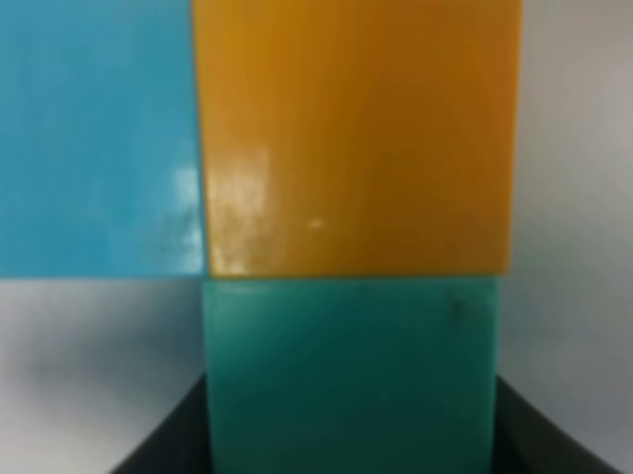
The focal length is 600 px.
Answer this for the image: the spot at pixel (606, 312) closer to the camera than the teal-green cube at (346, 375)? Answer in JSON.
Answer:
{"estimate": false}
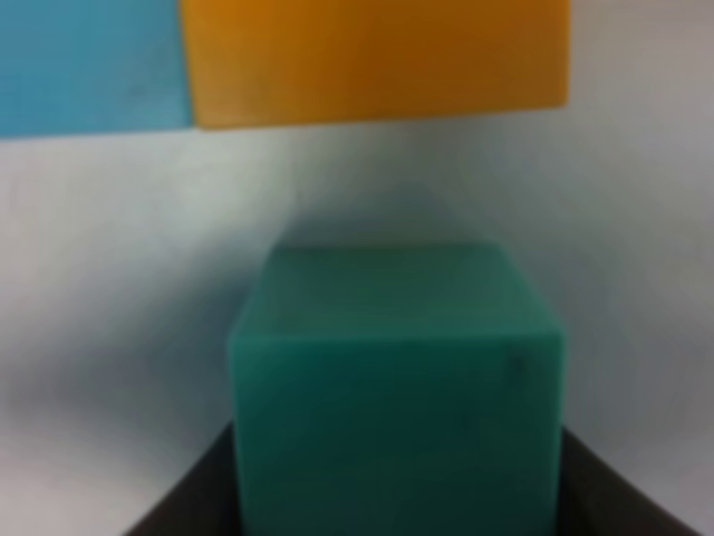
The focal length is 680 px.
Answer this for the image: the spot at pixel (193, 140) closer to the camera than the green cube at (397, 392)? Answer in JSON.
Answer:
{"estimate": false}
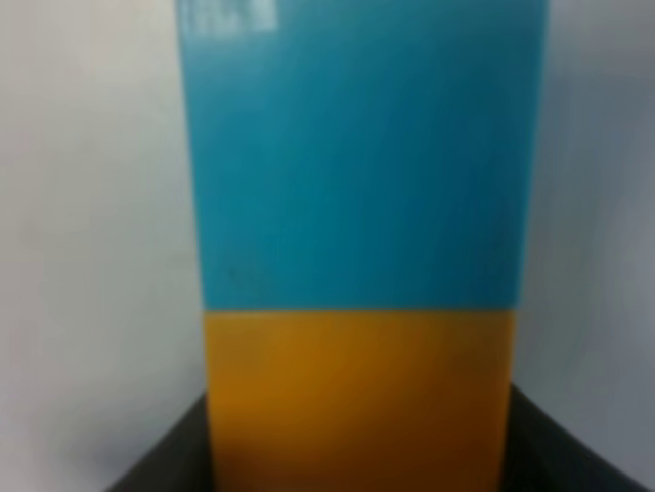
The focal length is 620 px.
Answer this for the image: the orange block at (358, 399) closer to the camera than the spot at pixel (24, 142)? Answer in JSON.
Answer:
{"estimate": true}
